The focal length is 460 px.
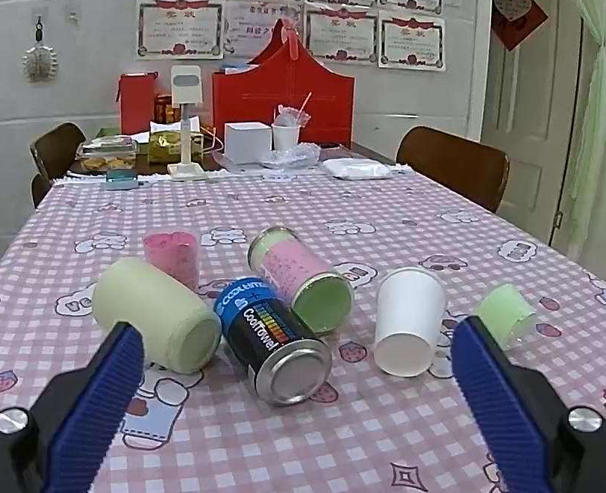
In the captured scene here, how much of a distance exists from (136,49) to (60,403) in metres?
1.426

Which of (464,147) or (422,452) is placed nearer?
(422,452)

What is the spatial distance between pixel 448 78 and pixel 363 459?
1.630 m

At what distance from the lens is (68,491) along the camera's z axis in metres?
0.069

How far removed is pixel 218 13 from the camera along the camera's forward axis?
1.299 m

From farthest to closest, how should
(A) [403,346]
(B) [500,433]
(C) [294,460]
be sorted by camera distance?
(A) [403,346] → (C) [294,460] → (B) [500,433]

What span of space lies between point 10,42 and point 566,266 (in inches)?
61.48

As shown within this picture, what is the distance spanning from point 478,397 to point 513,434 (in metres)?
0.018

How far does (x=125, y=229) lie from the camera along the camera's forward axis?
66.6 cm

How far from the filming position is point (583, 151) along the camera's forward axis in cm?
207.5

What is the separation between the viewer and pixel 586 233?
2.212 m

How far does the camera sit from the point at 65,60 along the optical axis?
1207 millimetres

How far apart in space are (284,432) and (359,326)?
17.1cm

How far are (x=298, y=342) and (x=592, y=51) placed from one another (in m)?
2.430

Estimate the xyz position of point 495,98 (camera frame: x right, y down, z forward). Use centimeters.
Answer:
(113.0, -84.0, 240.8)

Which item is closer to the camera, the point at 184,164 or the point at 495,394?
the point at 495,394

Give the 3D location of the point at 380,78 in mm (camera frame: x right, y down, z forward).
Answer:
(280, -595, 1553)

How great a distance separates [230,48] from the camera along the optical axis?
1358 mm

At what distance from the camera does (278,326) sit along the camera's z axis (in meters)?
0.352

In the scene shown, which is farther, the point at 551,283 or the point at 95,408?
the point at 551,283

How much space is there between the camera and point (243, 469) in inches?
11.60

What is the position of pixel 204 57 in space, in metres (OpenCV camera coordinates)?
(-0.314, -0.595, 1.344)

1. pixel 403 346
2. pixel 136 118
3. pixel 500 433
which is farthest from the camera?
pixel 136 118
